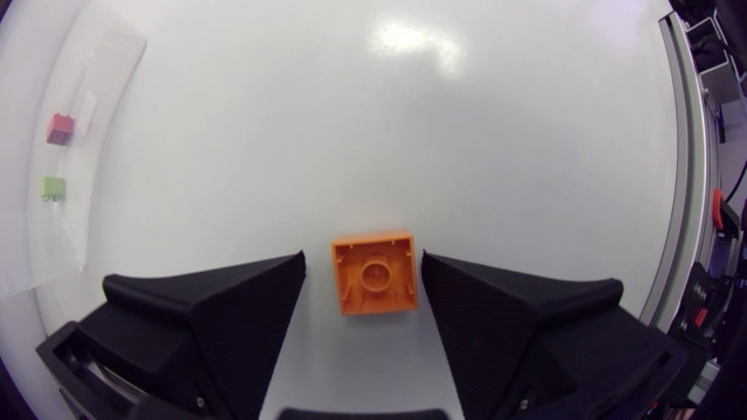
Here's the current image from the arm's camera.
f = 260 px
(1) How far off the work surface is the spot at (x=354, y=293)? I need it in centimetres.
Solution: 1.8 cm
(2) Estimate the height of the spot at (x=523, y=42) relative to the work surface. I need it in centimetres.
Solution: 0.0 cm
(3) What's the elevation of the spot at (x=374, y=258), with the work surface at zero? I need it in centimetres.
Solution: 1.9 cm
